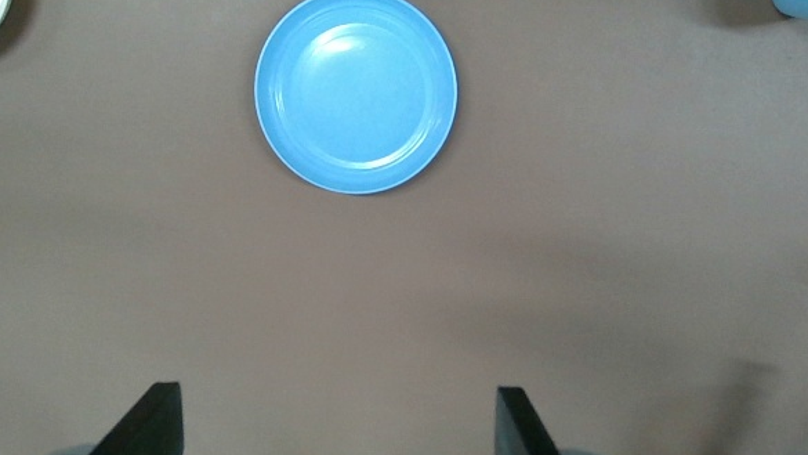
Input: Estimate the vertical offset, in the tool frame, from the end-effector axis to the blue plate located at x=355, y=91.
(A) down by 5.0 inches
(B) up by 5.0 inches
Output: (B)
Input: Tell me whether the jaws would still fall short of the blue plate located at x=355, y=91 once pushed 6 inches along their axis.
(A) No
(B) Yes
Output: (B)
